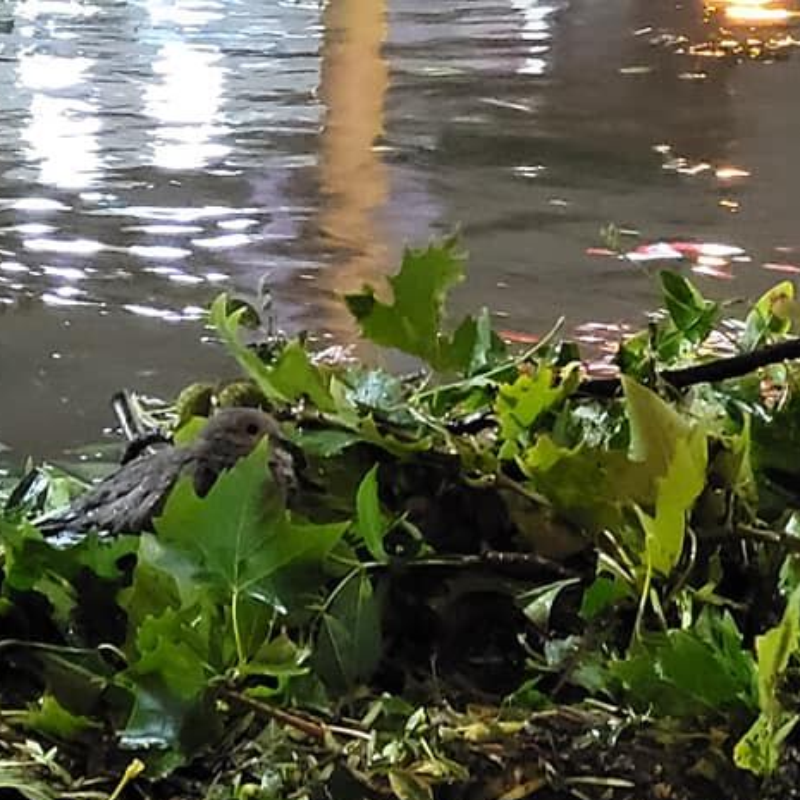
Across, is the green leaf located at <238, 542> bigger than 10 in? no
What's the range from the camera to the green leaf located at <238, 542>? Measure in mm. 2420 mm
